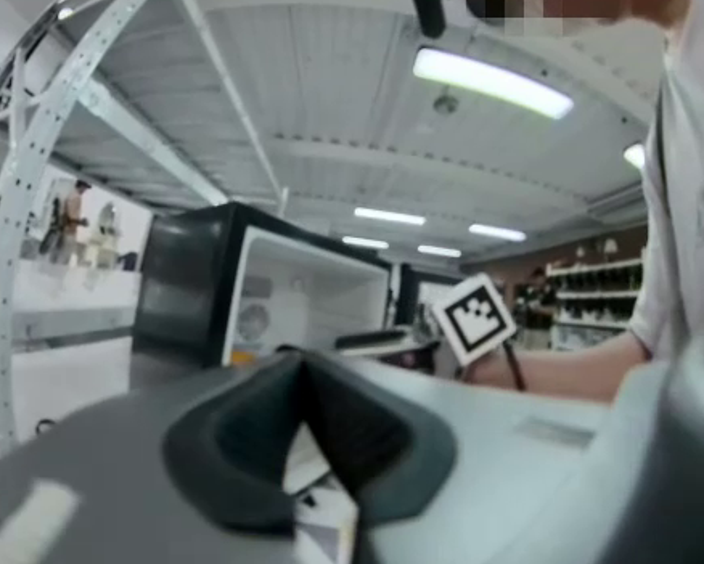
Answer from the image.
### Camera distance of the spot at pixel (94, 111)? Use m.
Estimated at 0.203 m.

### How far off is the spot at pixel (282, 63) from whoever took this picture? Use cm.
140.9 cm.

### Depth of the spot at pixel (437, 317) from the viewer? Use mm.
Roughly 242 mm from the viewpoint.

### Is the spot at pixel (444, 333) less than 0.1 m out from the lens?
No.

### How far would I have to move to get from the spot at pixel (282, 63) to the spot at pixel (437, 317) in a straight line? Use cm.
Around 221.9 cm, point to point.

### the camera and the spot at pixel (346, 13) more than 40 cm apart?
Yes.

